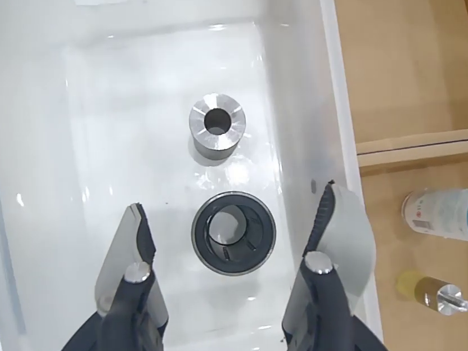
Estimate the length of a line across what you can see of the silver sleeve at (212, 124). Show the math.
Actual span ≈ 3.8 cm
Opposite edges: (189, 113), (240, 138)
Span in the image = sqrt((240 - 189)^2 + (138 - 113)^2) = 57 px
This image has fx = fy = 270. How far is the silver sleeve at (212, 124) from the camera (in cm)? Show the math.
Depth = focal length * actual span / span in the image = 270 * 3.8 / 57 = 18.0 cm
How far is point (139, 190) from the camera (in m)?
0.225
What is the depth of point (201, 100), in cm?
18.0
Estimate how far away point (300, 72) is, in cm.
18.2
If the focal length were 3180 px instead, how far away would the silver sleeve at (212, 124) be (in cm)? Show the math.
Depth = focal length * actual span / span in the image = 3180 * 3.8 / 57 = 212.0 cm
